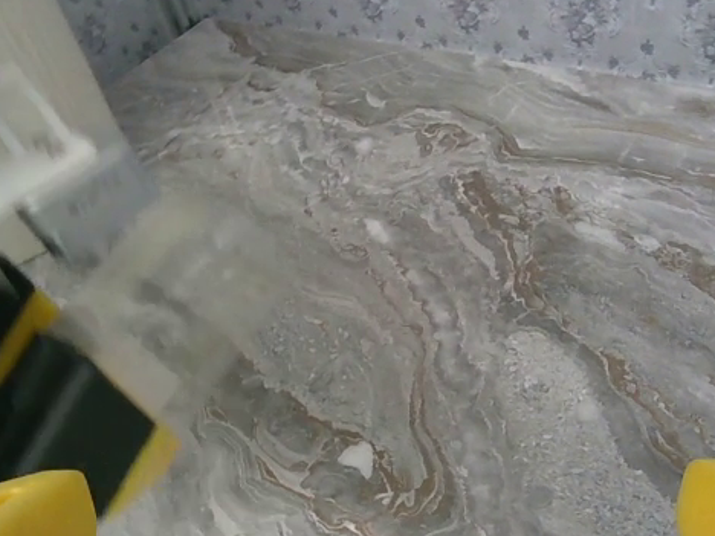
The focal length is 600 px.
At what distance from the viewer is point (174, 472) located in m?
0.345

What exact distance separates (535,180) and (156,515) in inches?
13.41

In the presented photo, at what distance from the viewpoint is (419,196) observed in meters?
0.465

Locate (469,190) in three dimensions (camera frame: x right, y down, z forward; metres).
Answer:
(0.087, -0.060, 0.458)

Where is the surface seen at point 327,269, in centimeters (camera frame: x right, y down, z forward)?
(-2.1, 0.1, 43.2)

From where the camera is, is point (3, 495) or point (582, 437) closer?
point (3, 495)

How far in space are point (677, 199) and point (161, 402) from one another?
374mm

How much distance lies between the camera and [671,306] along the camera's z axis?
1.154 ft

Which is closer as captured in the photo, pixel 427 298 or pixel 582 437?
pixel 582 437

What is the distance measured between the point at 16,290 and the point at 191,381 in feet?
0.629

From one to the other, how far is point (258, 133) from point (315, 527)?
1.243ft

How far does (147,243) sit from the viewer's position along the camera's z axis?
19.38 inches

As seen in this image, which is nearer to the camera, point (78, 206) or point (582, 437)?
point (78, 206)

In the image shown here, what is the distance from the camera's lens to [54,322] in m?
0.237

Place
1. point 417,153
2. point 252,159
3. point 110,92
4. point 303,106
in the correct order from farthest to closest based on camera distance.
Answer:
point 110,92 → point 303,106 → point 252,159 → point 417,153

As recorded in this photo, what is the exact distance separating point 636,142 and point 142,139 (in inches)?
18.13

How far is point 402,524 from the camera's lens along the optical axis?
0.981 ft

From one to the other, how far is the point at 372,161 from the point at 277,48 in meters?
0.264

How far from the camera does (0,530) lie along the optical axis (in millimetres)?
75

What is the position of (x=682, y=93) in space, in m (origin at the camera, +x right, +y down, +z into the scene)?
(0.272, -0.146, 0.486)

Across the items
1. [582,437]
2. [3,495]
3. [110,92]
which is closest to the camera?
[3,495]

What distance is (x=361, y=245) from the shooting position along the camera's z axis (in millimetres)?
441

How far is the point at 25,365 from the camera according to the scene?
7.58 inches
